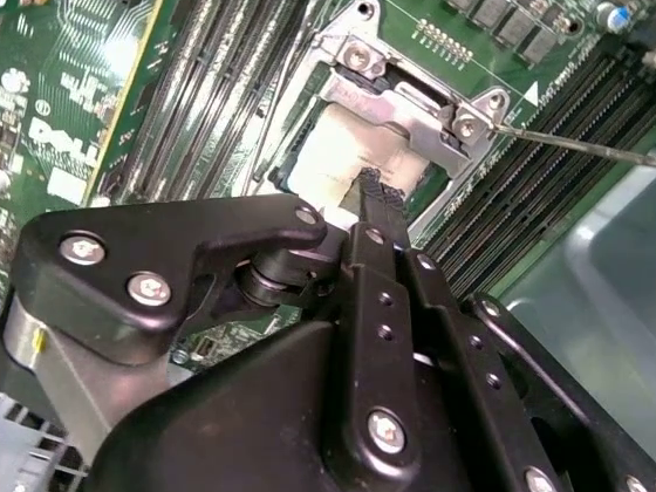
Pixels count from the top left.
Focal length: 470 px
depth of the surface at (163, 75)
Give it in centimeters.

I'd say 15.6 centimeters.

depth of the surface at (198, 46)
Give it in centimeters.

I'd say 15.2 centimeters.

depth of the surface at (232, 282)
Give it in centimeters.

I'd say 10.9 centimeters.

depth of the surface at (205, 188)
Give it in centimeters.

I'd say 18.2 centimeters.

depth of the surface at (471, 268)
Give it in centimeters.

I'd say 20.1 centimeters.

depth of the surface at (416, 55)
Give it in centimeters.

I'd say 15.6 centimeters.

